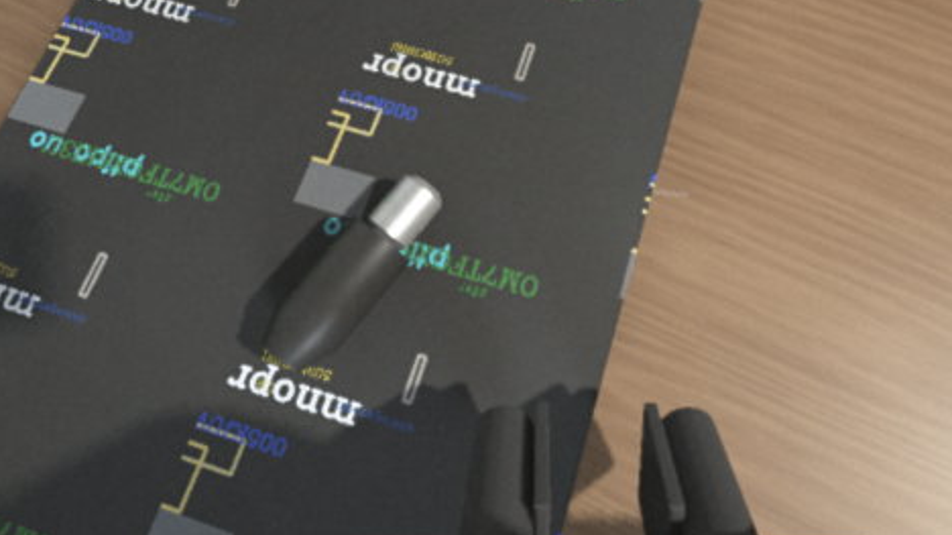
1. you're the gripper. is the plug near (x=348, y=277) less than 10 centimetres from your fingertips?
A: Yes
B: No
A
2. Ignoring left-right and up-down, how far ahead of the fingers along the gripper's pointing direction is the book near (x=202, y=196)?
A: 18.1 centimetres
B: 8.8 centimetres
C: 4.3 centimetres
C
3. L/R offset to the surface at (x=383, y=269) from the tips?
A: right by 3.9 centimetres
B: left by 3.9 centimetres
B
4. Needed: the hand-frame displacement taking the fingertips to the surface at (x=554, y=472). (in centimetres)
left by 0.7 centimetres / down by 1.1 centimetres / forward by 0.8 centimetres
5. Lateral shift needed to align the end effector with the book near (x=202, y=196)?
A: right by 8.4 centimetres
B: left by 8.4 centimetres
B
